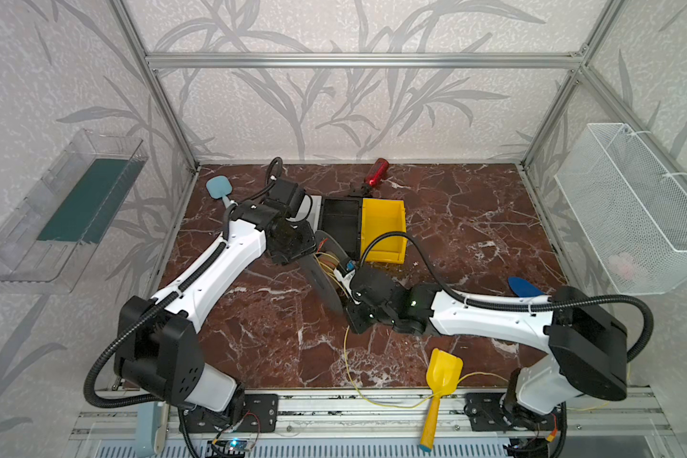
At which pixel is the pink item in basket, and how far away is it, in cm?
(623, 263), 74.4 cm
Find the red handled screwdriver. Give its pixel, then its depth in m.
(379, 169), 1.183 m
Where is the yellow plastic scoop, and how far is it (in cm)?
(444, 368), 80.4 cm
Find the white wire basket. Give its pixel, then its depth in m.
(651, 229), 0.633 m
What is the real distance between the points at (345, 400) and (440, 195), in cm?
66.5
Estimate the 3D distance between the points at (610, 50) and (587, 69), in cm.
6.8
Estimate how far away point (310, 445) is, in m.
0.717
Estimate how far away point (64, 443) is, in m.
0.719
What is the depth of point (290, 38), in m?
0.941
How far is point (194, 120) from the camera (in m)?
1.138
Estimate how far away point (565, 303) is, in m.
0.463
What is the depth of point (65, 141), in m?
0.721
